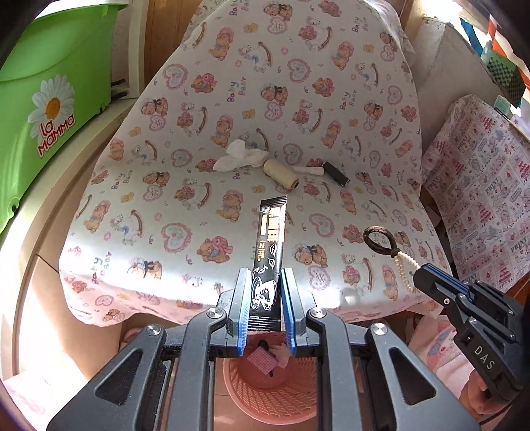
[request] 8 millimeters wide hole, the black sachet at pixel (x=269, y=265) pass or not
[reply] no
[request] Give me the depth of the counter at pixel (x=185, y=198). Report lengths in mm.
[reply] around 228 millimeters
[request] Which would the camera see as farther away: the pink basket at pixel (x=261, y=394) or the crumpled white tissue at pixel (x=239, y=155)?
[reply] the pink basket
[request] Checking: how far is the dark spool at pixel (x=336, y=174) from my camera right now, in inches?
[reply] around 11.9 inches
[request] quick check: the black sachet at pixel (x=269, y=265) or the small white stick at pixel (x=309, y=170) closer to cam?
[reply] the black sachet
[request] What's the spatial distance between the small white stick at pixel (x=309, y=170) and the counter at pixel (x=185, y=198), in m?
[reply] around 0.185 meters
